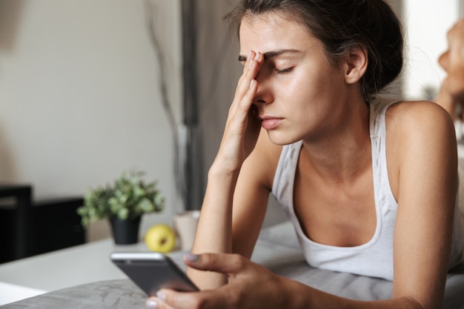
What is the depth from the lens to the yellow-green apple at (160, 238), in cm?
189.5
